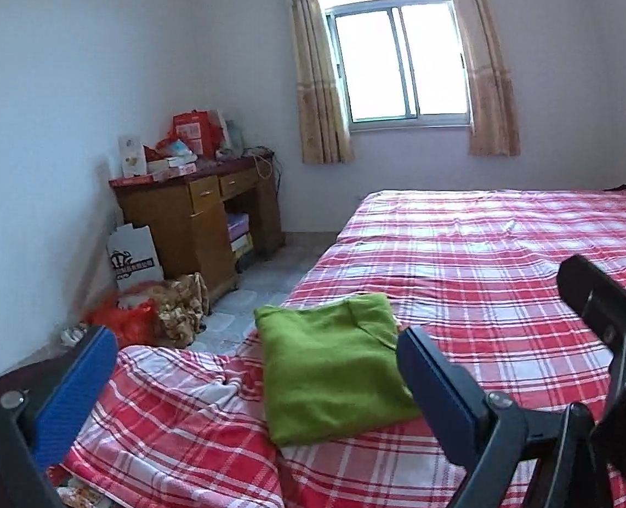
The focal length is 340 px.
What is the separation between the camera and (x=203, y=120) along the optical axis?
203.5 centimetres

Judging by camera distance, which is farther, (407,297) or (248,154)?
(248,154)

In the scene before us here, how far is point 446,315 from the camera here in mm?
550

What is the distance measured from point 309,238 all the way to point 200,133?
1.121 m

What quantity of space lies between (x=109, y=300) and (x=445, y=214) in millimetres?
1661

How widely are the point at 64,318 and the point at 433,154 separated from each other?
96.28 inches

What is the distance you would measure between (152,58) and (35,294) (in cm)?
168.8

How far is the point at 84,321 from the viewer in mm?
1426

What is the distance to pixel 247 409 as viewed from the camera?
0.372 metres

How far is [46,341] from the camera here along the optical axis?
122.6cm

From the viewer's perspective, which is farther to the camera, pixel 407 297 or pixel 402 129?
pixel 402 129

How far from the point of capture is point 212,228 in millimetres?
1739

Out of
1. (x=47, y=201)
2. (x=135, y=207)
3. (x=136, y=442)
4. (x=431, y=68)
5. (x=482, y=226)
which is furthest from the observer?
(x=431, y=68)

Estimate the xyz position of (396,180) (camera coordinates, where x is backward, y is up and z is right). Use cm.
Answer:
(-226.4, 49.8, 59.6)

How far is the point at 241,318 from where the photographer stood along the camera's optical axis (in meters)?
1.643

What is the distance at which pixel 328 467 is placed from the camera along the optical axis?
30.7cm

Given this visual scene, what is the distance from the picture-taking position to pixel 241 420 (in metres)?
0.347

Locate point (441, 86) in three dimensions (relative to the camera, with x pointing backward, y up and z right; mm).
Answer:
(-2002, 1120, 941)

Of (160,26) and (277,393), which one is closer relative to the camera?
(277,393)

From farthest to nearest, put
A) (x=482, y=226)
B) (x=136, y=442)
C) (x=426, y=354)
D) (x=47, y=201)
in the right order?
(x=47, y=201) → (x=482, y=226) → (x=136, y=442) → (x=426, y=354)

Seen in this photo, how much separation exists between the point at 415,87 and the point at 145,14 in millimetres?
1947

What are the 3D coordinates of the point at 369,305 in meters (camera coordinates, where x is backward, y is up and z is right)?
(-0.492, -0.077, 0.086)

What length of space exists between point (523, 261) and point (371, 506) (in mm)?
652
